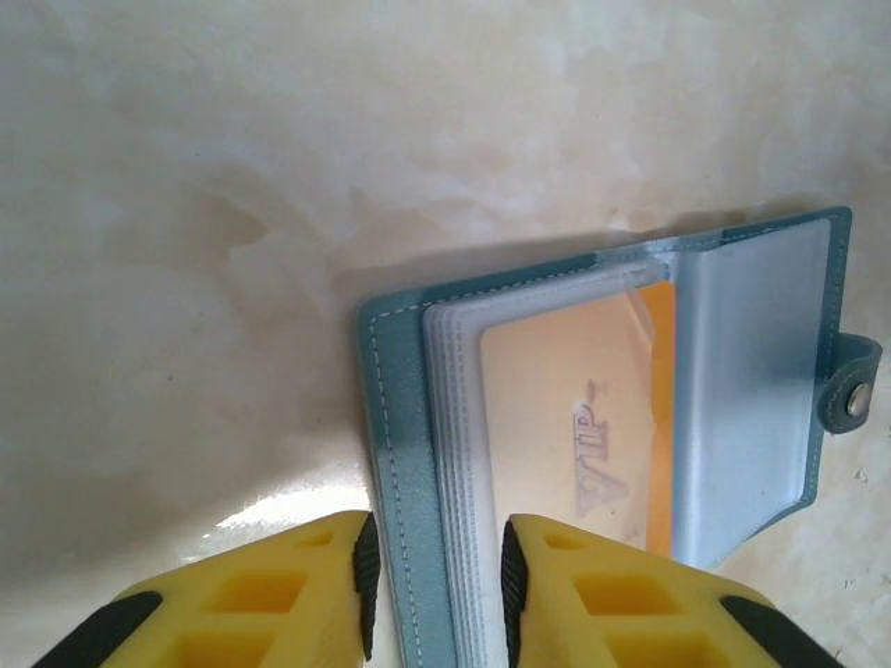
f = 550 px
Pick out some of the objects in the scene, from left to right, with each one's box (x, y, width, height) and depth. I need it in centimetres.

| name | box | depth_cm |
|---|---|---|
| teal leather card holder | [356, 207, 525, 461] | 15.7 |
| orange card | [480, 283, 195, 272] | 12.1 |

